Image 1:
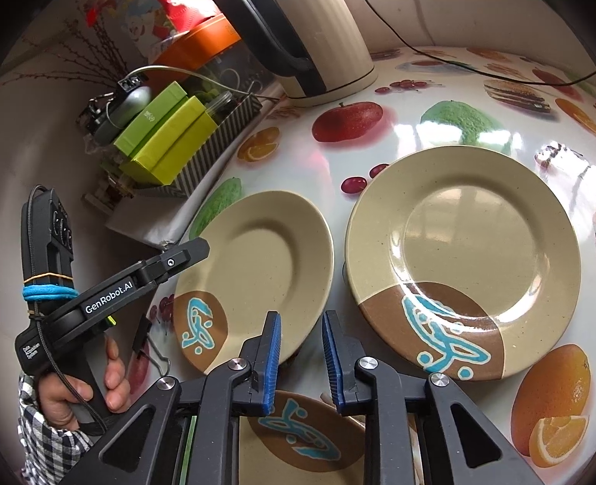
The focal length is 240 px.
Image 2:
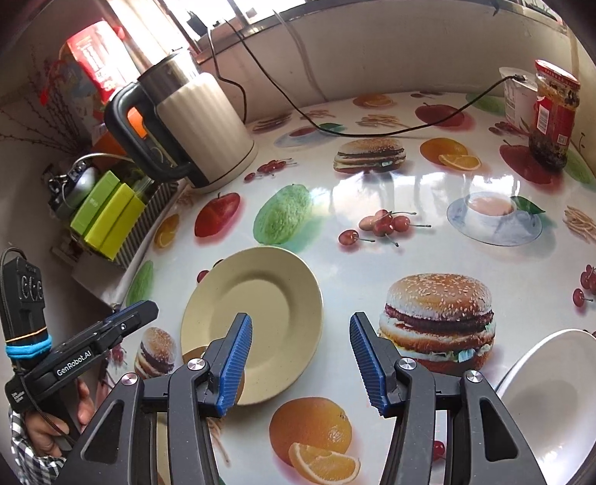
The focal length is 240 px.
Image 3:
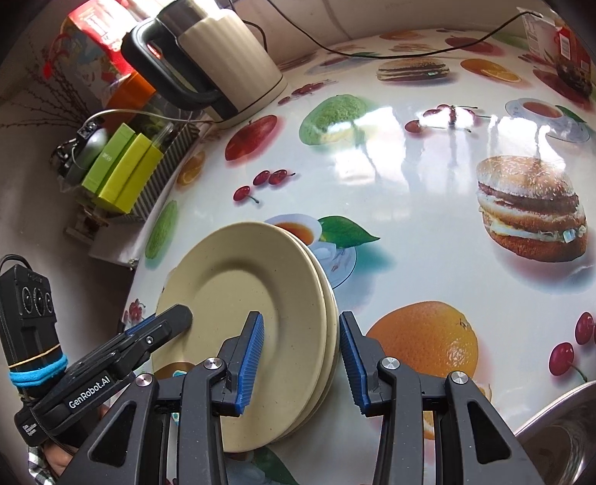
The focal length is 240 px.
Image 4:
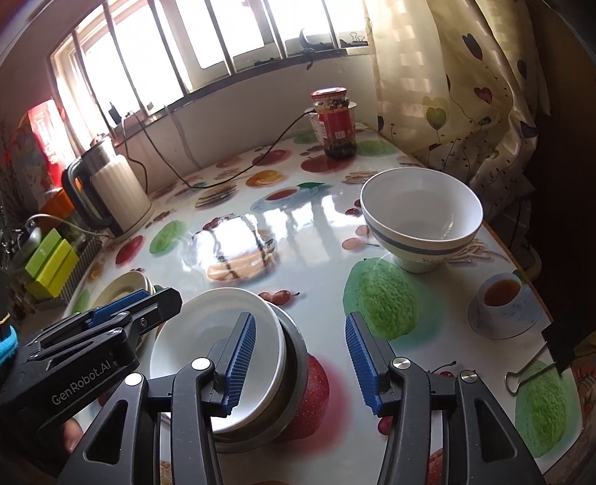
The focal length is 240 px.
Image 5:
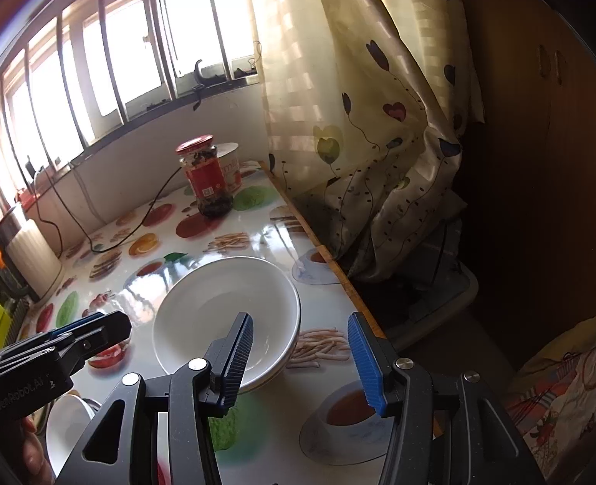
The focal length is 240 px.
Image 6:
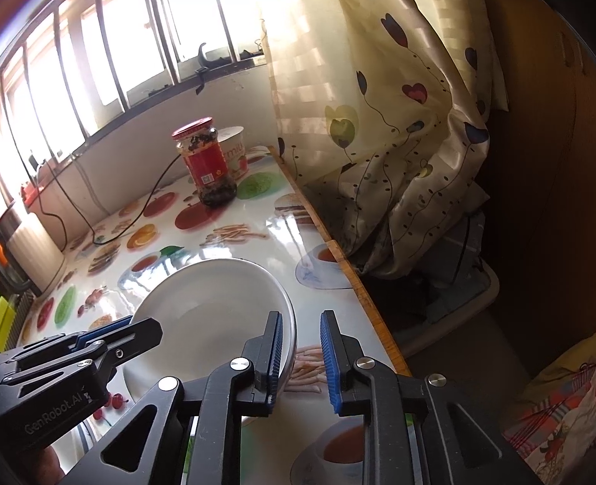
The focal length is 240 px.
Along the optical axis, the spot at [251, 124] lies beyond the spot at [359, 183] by 11 cm.
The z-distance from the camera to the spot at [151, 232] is 36 cm.
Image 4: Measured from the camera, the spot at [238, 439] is 11 cm away.
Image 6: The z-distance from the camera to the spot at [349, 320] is 18 cm.
